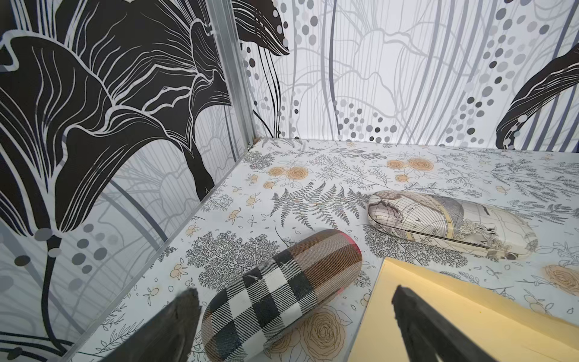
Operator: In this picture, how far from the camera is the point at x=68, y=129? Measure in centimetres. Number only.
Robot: 21.4
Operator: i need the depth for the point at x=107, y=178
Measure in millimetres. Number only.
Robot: 254
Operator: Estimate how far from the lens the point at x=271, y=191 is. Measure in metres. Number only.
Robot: 0.341
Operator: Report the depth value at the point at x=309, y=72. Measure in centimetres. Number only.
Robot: 42.6
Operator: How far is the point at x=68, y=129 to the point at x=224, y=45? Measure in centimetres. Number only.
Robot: 30.8
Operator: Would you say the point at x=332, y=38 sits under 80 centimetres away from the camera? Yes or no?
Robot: yes
